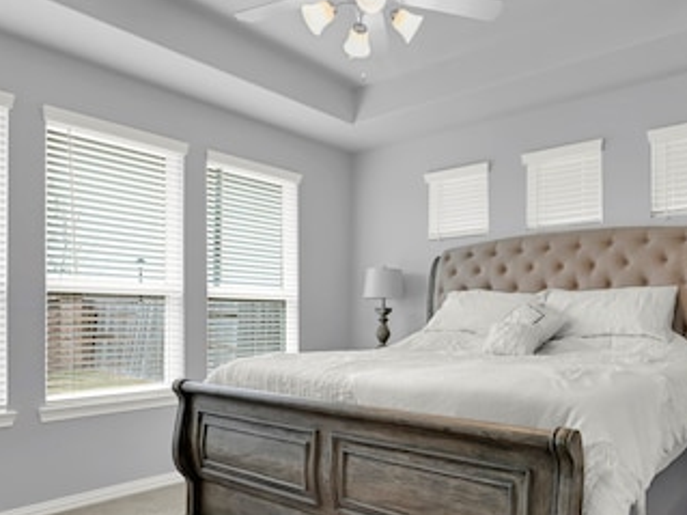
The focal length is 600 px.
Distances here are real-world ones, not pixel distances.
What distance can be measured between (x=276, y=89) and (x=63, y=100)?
1342mm

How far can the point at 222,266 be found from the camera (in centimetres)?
485

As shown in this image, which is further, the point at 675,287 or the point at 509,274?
the point at 509,274

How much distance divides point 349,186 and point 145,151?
207 centimetres

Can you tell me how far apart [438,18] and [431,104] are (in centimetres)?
73

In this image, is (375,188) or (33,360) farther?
(375,188)

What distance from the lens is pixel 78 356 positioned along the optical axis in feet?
13.1

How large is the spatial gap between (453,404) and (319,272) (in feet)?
11.9

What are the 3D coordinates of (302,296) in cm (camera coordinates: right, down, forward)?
(-34, 36, 540)

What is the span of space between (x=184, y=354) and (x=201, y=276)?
584 millimetres

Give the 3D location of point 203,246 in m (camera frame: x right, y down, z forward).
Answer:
(-1.01, -0.06, 4.65)

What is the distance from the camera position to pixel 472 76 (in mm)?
4321

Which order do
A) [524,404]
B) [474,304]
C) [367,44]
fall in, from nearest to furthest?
[524,404]
[367,44]
[474,304]

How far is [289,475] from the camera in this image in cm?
253

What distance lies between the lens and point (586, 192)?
4212 millimetres

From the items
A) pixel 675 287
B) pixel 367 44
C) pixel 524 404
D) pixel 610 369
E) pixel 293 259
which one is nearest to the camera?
pixel 524 404

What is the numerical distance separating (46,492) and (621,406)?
3.34 metres

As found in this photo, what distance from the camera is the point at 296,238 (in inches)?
213

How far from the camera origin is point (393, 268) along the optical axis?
17.5ft

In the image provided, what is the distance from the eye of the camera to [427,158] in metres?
5.29

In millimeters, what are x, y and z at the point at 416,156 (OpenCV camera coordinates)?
(669, -871, 5385)

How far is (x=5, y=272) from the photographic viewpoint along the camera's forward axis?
12.1 feet
